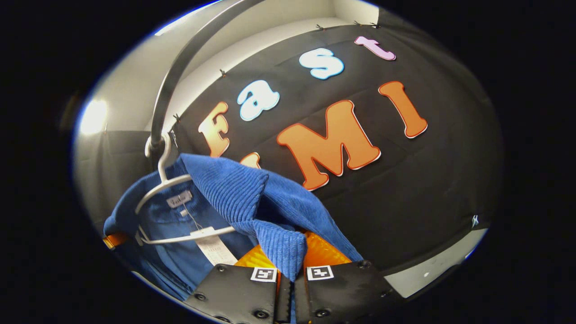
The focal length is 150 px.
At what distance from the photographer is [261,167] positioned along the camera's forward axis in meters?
0.657

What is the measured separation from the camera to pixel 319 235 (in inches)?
4.62

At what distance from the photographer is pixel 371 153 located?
524 mm

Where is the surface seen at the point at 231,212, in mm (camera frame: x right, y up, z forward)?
(-49, -45, 110)

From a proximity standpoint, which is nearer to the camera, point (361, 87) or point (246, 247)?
point (246, 247)

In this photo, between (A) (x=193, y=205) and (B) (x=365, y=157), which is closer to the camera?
(A) (x=193, y=205)

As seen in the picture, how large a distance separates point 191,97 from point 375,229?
4.894 ft

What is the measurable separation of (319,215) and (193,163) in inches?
6.81

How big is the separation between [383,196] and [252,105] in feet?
2.629

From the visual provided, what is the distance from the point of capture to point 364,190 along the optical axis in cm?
54.5

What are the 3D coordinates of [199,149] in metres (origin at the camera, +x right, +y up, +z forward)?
(-0.490, 0.098, 0.677)

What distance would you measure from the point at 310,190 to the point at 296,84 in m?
0.574

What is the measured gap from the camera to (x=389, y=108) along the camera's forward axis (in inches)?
18.95

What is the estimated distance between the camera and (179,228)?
0.491ft

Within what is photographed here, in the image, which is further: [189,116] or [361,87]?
[189,116]

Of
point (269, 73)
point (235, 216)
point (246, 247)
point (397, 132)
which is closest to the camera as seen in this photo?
point (235, 216)

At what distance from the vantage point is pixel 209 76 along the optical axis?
79.9 centimetres

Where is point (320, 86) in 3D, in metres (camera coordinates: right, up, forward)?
(0.147, 0.421, 0.573)

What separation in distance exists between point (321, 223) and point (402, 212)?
2.068 feet

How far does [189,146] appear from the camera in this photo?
667mm

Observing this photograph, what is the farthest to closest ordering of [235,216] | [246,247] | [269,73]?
1. [269,73]
2. [246,247]
3. [235,216]

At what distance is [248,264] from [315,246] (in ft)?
0.175

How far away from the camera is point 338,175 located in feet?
1.871
